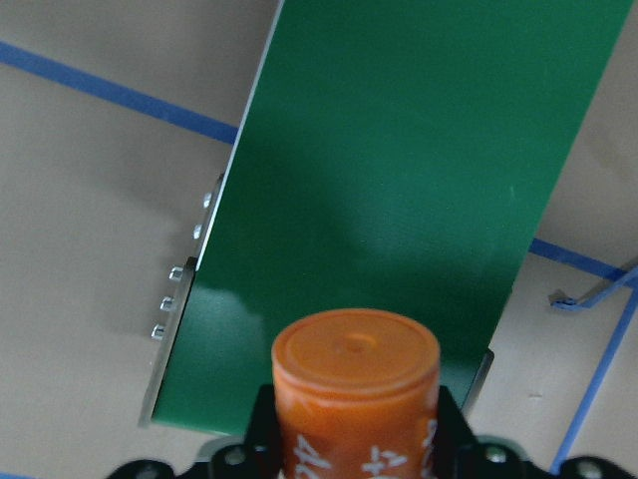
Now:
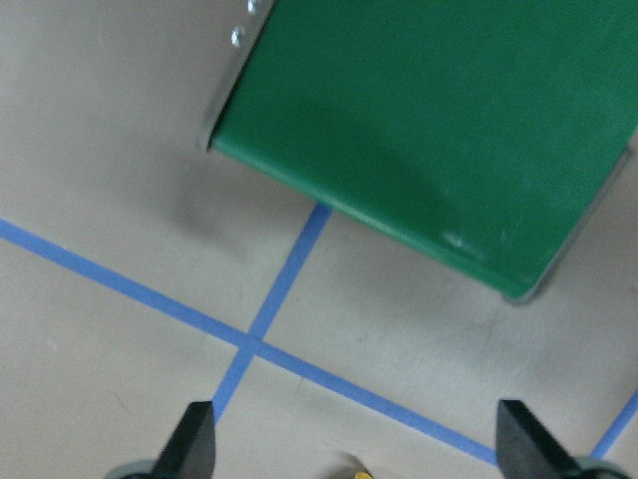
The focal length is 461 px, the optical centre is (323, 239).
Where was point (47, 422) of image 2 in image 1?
out of view
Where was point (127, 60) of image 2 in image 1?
[62, 308]
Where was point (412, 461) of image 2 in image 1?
out of view
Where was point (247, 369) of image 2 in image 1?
out of view
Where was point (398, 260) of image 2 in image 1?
hidden
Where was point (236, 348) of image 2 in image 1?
out of view
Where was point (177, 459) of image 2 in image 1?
on the gripper
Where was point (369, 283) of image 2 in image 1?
hidden
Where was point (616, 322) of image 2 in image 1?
[524, 418]
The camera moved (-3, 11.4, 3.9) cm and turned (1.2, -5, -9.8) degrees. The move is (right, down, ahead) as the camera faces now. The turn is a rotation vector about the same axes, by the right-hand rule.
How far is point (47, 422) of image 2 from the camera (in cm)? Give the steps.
Same point in image 1: out of view, so can't triangulate
Depth by eye ≈ 27.8 cm
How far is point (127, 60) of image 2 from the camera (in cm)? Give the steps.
Same point in image 1: (62, 308)
Lens distortion: small
Corrected for the turn = (62, 308) rotated by (-1.2, 5, 9.8) degrees = (104, 274)
Shift in y = 274 − 60 = 214 px
Pixels from centre = 274 − 239 = 35 px
Depth = (focal length × move down − pixels from centre × move ahead) ÷ shift = (461 × 11.4 − 35 × 3.9) ÷ 214 = (5255.4 − 136.5) ÷ 214 = 5118.9 ÷ 214 = 23.9 cm
